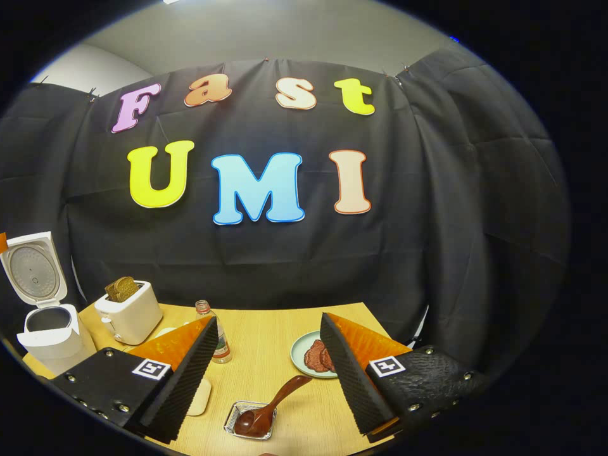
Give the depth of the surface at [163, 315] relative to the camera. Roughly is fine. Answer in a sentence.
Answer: In this image, the depth of the surface at [163, 315] is roughly 55 cm.
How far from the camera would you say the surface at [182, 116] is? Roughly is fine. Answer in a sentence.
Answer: The estimated depth of the surface at [182, 116] from the camera is 66 cm.
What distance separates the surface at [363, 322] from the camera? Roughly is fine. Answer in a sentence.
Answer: The depth of the surface at [363, 322] is 58 cm.
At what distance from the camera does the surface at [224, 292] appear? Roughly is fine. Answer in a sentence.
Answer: In camera coordinates, the surface at [224, 292] has a depth of 74 cm.
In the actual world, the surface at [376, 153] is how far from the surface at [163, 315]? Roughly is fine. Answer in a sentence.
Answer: A straight line from the surface at [376, 153] to the surface at [163, 315] would be 117 cm long.
